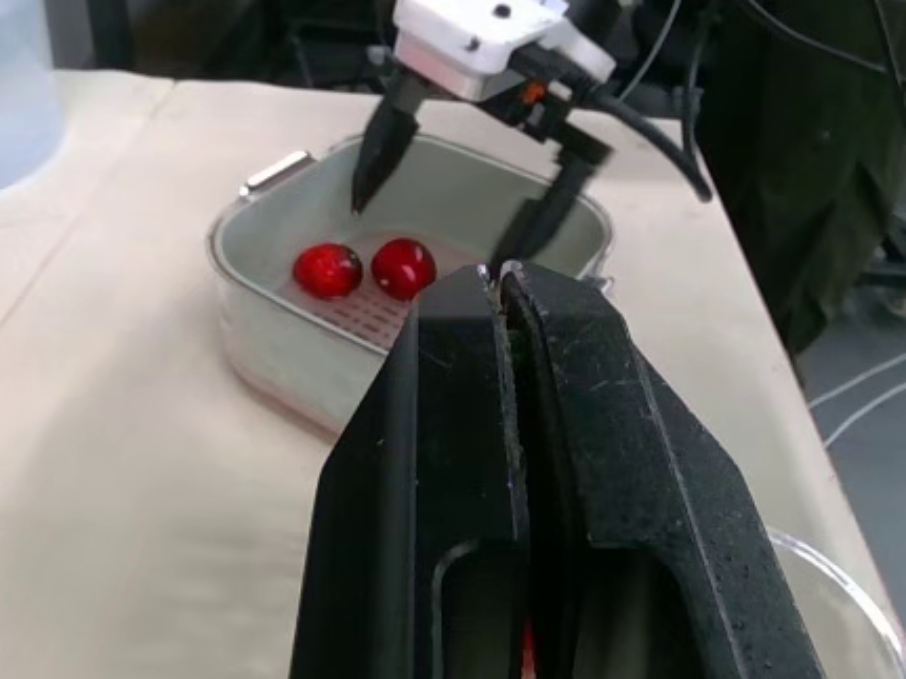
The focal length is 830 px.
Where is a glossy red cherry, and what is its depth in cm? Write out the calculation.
Location: (402, 265)
Edges: (384, 288), (424, 248)
Size in pixels = sqrt((424 - 384)^2 + (288 - 248)^2) = 57 px
Real size ≈ 2.7 cm
Depth = focal length * real size / size in pixels = 830 * 2.7 / 57 = 39.3 cm
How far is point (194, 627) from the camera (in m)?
0.283
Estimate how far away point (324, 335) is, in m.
0.297
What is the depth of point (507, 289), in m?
0.086
